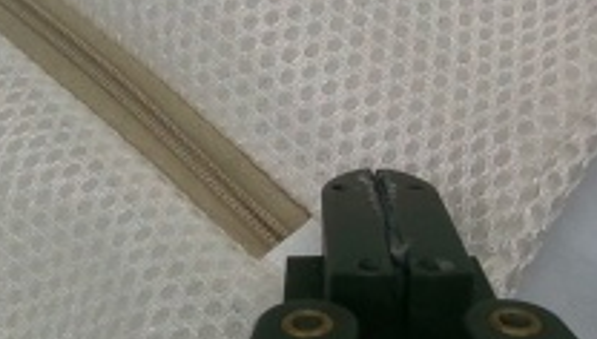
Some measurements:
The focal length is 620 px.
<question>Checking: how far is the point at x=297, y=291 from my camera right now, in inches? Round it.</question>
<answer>Estimated at 3 in.</answer>
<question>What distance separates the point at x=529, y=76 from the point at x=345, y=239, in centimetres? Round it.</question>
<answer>My estimate is 5 cm.</answer>
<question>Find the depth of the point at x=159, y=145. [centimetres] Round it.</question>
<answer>12 cm from the camera.</answer>
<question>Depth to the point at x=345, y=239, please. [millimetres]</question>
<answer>The camera is 81 mm from the point at x=345, y=239.</answer>
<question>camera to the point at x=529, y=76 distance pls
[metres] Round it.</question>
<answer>The depth is 0.11 m.</answer>
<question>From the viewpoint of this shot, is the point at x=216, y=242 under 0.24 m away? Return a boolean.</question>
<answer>true</answer>
